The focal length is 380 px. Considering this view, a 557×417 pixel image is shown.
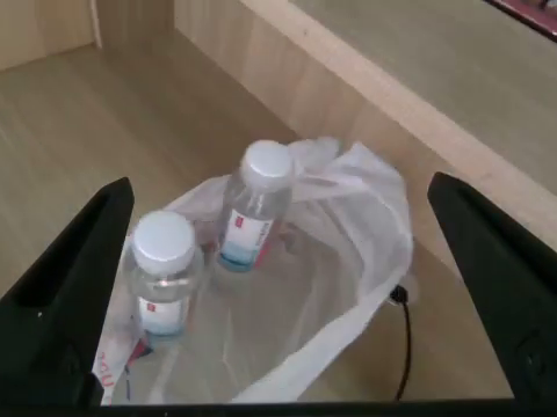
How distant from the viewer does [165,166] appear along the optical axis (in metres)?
0.457

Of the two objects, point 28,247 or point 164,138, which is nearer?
point 28,247

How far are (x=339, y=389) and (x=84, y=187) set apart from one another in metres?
0.356

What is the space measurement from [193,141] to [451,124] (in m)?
0.335

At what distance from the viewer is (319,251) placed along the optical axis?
1.516ft

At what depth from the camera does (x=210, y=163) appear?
47.5cm

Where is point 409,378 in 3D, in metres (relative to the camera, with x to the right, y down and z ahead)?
(0.138, 0.181, 0.413)

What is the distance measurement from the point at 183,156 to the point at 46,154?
160 mm

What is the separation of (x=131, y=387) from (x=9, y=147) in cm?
30.8

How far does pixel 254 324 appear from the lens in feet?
1.326

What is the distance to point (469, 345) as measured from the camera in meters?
0.442

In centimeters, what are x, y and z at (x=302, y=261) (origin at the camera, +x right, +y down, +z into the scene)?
(2.8, 6.2, 45.3)

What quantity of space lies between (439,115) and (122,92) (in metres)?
0.421

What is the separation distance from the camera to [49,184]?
40.9 centimetres

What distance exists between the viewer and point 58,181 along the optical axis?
414 millimetres

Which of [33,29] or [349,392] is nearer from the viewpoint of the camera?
[349,392]

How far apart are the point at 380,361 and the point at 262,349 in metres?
0.129

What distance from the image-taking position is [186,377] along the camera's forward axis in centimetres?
35.9

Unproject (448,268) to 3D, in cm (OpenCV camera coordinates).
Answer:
(21.1, 7.4, 48.9)

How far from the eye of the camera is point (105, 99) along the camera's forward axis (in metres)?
0.487
